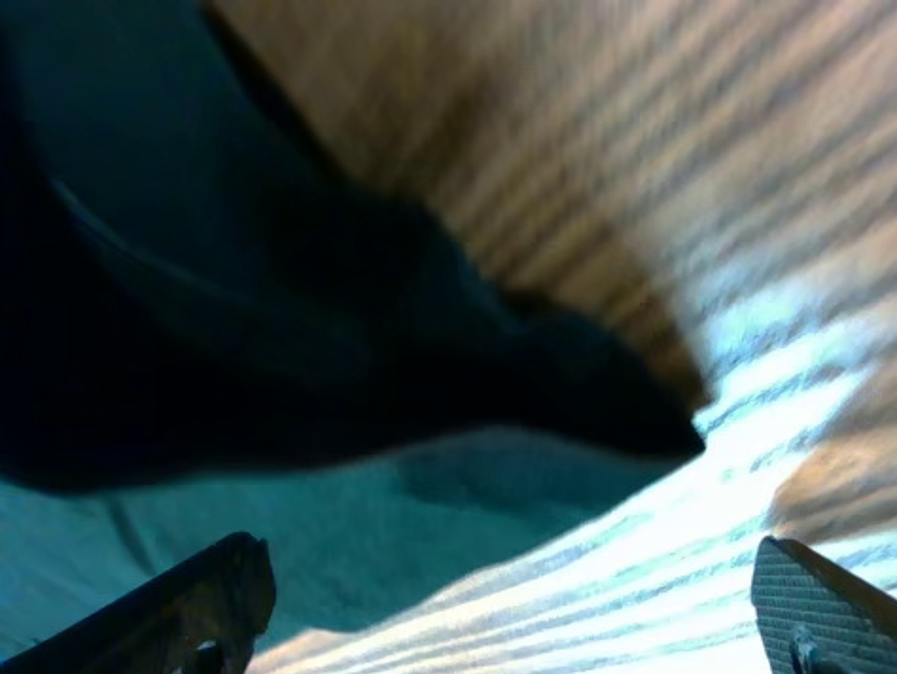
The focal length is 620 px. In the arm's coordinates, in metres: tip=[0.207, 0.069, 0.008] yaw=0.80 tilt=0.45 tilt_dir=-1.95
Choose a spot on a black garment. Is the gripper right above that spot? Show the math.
Black garment: pixel (192, 311)
Going straight down, the gripper lands at: (552, 486)
Offset right in the picture ≈ -0.075 m
Offset up in the picture ≈ 0.019 m
Picture right, in the arm's axes = (cos(yaw), sin(yaw)) = (cos(0.80), sin(0.80)) = (0.697, 0.717)
Picture up, in the arm's axes = (-sin(yaw), cos(yaw)) = (-0.717, 0.697)
Move = offset right · picture right + offset up · picture up = -0.075 · (0.697, 0.717) + 0.019 · (-0.717, 0.697) = (-0.066, -0.041) m
Goal = tip + move = (0.207, 0.069) + (-0.066, -0.041) = (0.141, 0.028) m
Distance to move = √((-0.066)² + (-0.041)²) = 0.078 m
Lined up (within 0.02 m)? 0.078 ≥ 0.02, so no
